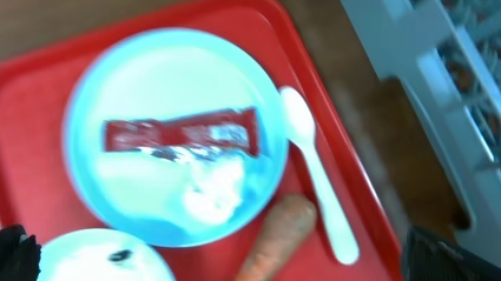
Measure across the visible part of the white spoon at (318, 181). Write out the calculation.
Real size: about 15.9 cm
Opposite edges: (286, 87), (348, 264)
Size in the image = sqrt((348 - 286)^2 + (264 - 87)^2) = 188 px
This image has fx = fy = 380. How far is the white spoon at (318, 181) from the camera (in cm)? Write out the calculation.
Distance from the camera = focal length * real size / size in the image = 380 * 15.9 / 188 = 32.1 cm
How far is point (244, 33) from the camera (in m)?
0.368
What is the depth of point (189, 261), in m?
0.316
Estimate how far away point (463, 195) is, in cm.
32.1
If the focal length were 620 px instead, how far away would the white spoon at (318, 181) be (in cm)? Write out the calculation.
Distance from the camera = focal length * real size / size in the image = 620 * 15.9 / 188 = 52.4 cm
